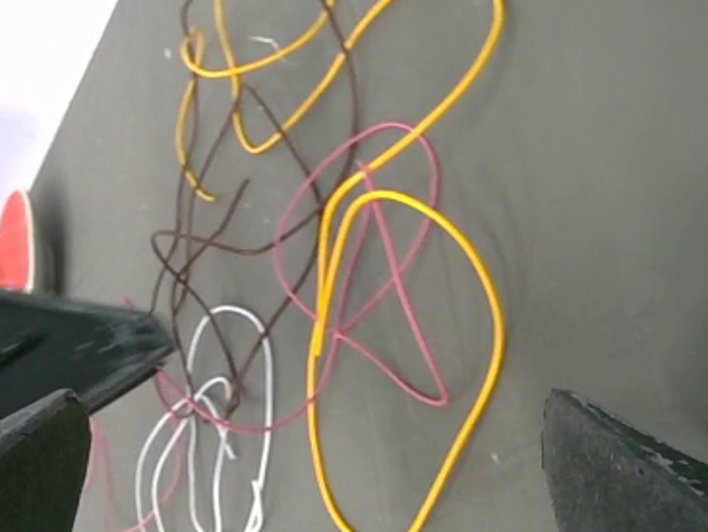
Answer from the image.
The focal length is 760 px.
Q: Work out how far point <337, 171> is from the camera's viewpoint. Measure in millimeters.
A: 273 millimeters
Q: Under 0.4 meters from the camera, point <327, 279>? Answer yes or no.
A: yes
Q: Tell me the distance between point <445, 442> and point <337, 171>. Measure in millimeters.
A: 109 millimeters
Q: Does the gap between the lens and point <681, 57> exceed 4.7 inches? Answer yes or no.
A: yes
